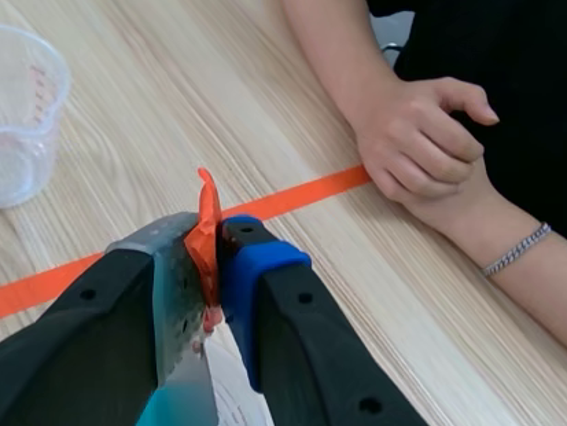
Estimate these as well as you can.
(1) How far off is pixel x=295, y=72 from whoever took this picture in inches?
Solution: About 21.9 inches.
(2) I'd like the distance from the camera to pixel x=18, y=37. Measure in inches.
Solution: Looks like 12.8 inches.
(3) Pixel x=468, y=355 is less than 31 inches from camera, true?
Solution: yes
